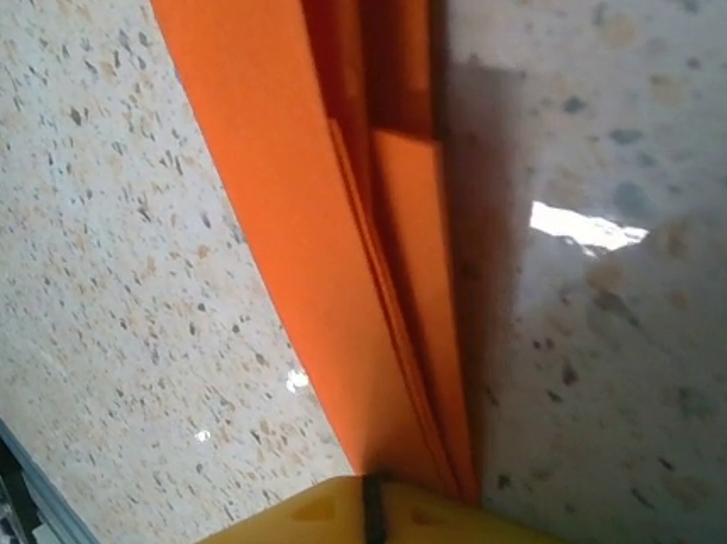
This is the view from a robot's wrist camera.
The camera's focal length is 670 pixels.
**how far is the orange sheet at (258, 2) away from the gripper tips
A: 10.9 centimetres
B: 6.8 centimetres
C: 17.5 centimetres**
B: 6.8 centimetres

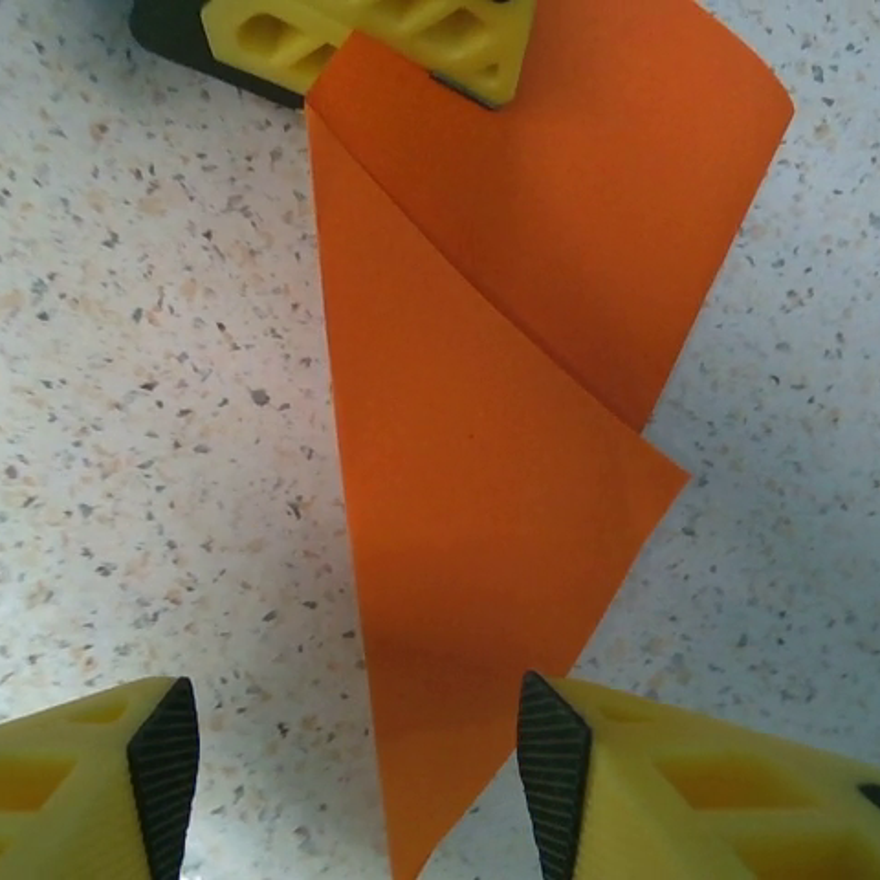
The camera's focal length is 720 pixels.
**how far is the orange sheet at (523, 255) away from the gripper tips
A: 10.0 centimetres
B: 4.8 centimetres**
A: 10.0 centimetres

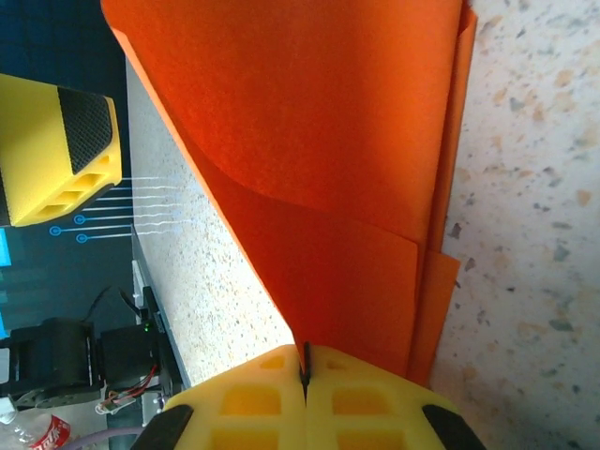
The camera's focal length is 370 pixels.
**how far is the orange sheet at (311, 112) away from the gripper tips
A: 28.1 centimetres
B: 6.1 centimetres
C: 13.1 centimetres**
B: 6.1 centimetres

